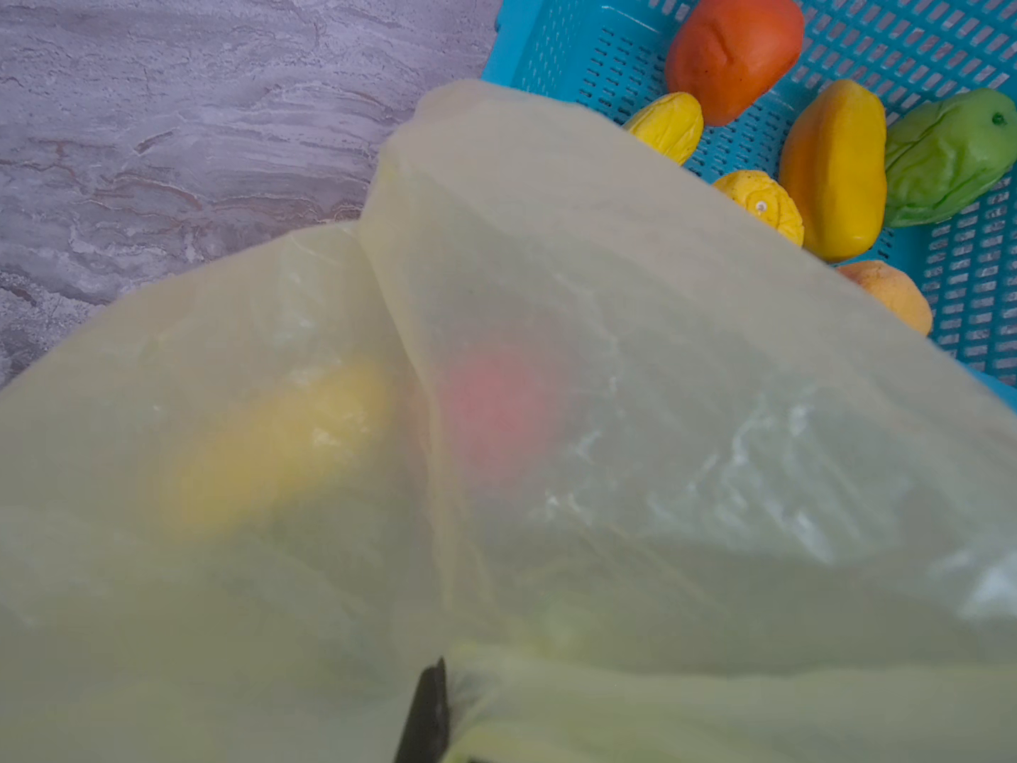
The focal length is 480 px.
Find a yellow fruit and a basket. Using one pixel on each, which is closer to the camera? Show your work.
Yellow fruit: pixel (749, 187), depth: about 26.2 cm
Basket: pixel (1015, 270), depth: about 29.0 cm
Depths: 26.2 < 29.0
Answer: yellow fruit
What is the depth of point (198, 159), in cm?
29.4
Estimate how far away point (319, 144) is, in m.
0.307
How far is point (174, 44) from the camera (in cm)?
30.5
